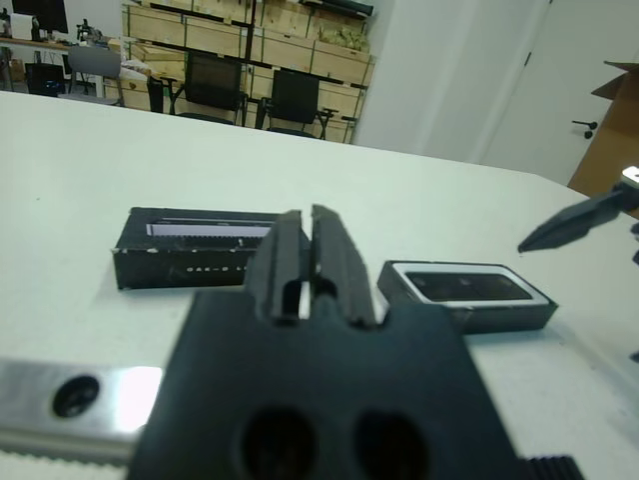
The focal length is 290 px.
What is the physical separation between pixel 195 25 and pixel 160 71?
1.598 ft

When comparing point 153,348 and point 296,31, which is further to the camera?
point 296,31

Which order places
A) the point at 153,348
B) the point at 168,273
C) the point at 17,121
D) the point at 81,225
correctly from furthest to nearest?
the point at 17,121 → the point at 81,225 → the point at 168,273 → the point at 153,348

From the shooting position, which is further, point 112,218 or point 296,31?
point 296,31

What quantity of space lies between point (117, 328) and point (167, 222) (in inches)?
2.64

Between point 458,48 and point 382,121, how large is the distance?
78.1cm

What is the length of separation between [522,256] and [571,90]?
2580 millimetres

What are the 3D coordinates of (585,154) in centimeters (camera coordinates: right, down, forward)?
(178.0, -54.6, 180.9)

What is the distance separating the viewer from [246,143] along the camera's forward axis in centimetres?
51.5

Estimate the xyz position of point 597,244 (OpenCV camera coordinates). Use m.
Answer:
(0.401, 0.004, 0.391)

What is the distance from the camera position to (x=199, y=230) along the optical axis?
0.582ft

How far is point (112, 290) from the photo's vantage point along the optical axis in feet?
0.514

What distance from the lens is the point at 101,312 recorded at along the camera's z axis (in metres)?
0.143

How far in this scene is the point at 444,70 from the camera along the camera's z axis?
244.1 centimetres

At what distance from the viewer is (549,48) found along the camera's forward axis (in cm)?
216.4

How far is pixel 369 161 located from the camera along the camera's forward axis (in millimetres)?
570

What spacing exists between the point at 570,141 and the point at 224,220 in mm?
2687

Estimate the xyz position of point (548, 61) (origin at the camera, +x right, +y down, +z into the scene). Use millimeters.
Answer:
(1867, -1361, 2173)

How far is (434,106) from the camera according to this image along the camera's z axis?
2.566m

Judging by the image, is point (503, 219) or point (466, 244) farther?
point (503, 219)

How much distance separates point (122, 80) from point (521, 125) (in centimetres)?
326.5

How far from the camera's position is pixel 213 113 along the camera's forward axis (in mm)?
2504

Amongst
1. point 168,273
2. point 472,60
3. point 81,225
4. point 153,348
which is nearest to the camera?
point 153,348
